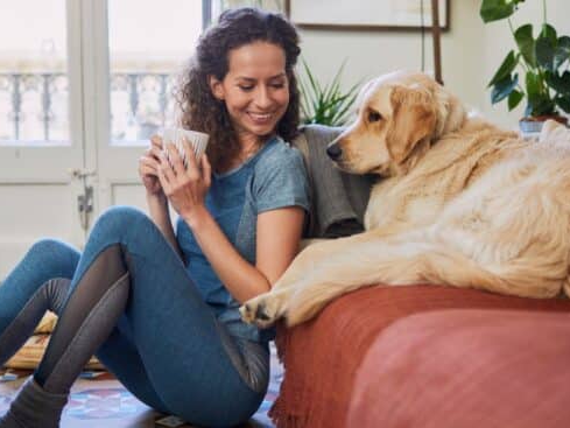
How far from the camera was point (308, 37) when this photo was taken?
3.29 meters

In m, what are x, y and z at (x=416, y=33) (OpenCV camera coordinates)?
(0.60, -0.82, 3.38)

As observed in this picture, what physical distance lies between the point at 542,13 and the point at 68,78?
6.51 feet

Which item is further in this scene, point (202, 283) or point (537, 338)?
point (202, 283)

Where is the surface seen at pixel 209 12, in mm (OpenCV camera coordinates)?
(-351, -933, 3419)

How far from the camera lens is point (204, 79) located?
5.18 ft

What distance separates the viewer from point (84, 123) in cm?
327

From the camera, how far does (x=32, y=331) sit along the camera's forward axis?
1503mm

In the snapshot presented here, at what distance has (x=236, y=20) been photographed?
1514 millimetres

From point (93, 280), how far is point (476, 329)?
728 mm

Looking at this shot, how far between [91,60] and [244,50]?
1.95m

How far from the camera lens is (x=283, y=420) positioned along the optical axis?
47.8 inches

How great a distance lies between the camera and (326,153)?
1626mm

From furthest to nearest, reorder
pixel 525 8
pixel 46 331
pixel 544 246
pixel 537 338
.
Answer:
pixel 525 8 > pixel 46 331 > pixel 544 246 > pixel 537 338

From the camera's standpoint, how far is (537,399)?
2.18ft

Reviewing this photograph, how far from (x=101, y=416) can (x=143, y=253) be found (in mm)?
642

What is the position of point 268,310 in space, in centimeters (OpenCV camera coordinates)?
(-3, 16, 122)

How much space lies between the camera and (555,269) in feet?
3.65

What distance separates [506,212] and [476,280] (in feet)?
0.44

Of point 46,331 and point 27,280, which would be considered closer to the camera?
point 27,280

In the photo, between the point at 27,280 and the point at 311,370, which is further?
the point at 27,280

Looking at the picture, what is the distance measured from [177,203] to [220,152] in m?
0.19

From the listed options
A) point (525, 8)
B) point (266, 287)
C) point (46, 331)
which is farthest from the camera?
point (525, 8)
